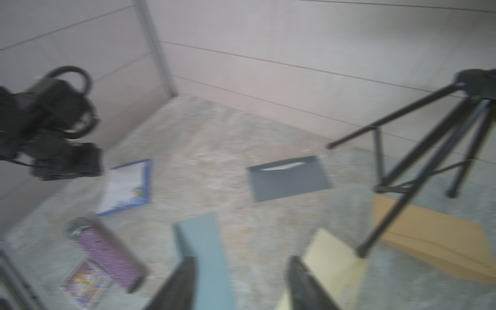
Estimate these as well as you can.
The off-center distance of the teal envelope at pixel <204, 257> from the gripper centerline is 8.4 centimeters to the left.
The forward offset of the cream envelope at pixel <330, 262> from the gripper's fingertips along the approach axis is 18.8 centimeters.
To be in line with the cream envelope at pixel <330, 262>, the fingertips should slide 19.3 centimeters to the right.
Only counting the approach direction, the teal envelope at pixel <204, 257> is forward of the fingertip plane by 20.5 centimeters.
